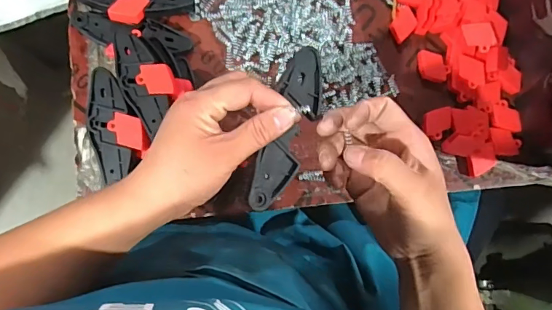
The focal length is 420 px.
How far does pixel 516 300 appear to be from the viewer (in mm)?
969

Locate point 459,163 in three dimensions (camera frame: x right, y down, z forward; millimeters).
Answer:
(215, 10, 497)

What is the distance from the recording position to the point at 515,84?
0.509 meters

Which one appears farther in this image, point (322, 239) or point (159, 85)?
point (322, 239)

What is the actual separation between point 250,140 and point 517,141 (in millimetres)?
367

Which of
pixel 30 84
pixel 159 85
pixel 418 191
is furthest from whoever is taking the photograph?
pixel 30 84

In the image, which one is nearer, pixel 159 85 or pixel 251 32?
pixel 159 85

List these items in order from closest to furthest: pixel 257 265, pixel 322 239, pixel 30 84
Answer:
1. pixel 257 265
2. pixel 322 239
3. pixel 30 84

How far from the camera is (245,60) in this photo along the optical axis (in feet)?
1.570

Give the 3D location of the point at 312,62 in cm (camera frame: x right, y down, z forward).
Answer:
(2.8, -7.1, 32.4)

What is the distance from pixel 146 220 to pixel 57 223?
0.183 ft

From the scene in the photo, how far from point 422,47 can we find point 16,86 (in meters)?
0.997

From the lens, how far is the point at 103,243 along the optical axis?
0.897ft

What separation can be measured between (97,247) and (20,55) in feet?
3.164

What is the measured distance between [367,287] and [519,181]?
244mm

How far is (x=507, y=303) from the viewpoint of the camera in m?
0.998

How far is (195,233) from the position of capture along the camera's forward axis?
40.6 cm

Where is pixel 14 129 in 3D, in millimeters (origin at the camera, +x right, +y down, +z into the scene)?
(-708, -70, 1143)

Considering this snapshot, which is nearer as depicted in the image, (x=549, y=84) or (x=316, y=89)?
(x=316, y=89)

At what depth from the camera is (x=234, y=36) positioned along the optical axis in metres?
0.479

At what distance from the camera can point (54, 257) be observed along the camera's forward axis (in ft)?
0.863

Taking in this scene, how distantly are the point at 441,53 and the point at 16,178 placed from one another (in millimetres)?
1133

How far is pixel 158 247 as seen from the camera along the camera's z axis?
0.358 metres
